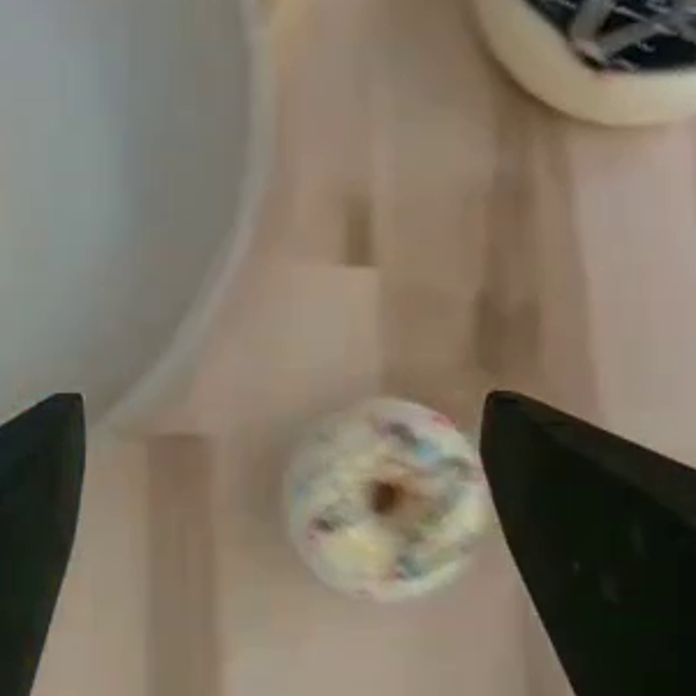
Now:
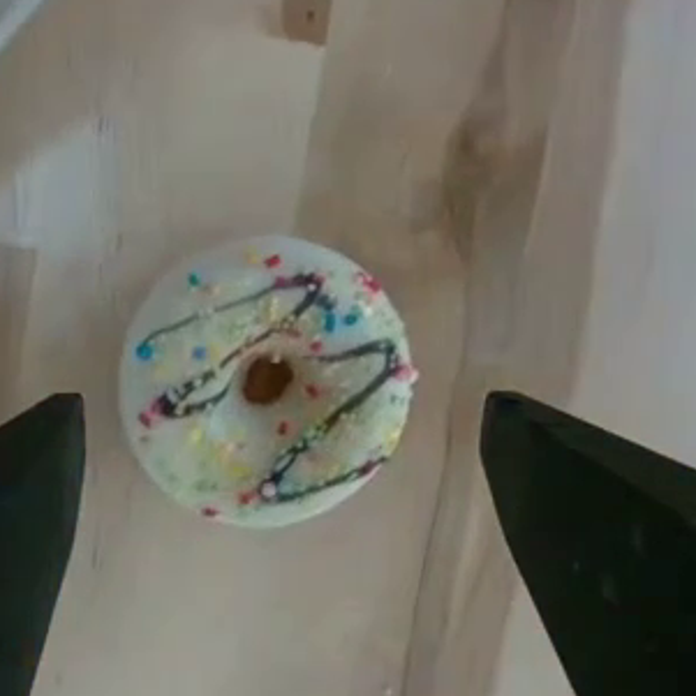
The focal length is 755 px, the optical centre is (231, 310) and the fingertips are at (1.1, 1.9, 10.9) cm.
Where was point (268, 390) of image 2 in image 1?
[386, 503]
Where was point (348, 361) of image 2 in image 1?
[437, 476]
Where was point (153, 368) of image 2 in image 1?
[308, 502]
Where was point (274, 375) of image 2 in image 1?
[388, 493]
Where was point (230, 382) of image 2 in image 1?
[359, 502]
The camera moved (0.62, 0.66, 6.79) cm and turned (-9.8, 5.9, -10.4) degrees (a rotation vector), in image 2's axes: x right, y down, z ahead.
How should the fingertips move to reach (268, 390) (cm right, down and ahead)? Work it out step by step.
In image 1: (386, 503)
Lens distortion: small, but the point shifts too little to triangulate reliably
Estimated depth ~ 12.7 cm
Right of the camera = (x - centre x) * depth / focal length = (268 - 231) * 12.7 / 755 = 0.6 cm
Down from the camera = (y - centre y) * depth / focal length = (390 - 310) * 12.7 / 755 = 1.3 cm
Offset = (right, down, depth) - fingertips = (0.6, 1.3, 12.7) - (1.1, 1.9, 10.9) = (-0.5, -0.6, 1.8) cm
If I closed now, would that point be between the fingertips? no
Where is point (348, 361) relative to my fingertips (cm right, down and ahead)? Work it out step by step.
In image 1: (437, 476)
Lens distortion: small
Corrected for the turn = (437, 476) rotated by (9.8, -5.9, 10.4) degrees = (331, 369)
Disparity in x = 331 - 348 = -17 px
Pixels from centre = 331 - 231 = 100 px
Depth = (focal length * move right - pixels from centre * move ahead) / disparity = (755 * 0.62 - 100 * 6.79) / (-17) = (468.1 - 679) / (-17) = -210.9 / (-17) = 12.4 cm
Right of the camera = (x - centre x) * depth / focal length = (348 - 231) * 12.4 / 755 = 1.9 cm
Down from the camera = (y - centre y) * depth / focal length = (361 - 310) * 12.4 / 755 = 0.8 cm
Offset = (right, down, depth) - fingertips = (1.9, 0.8, 12.4) - (1.1, 1.9, 10.9) = (0.8, -1.1, 1.5) cm
If I closed now, would that point be between the fingertips? no
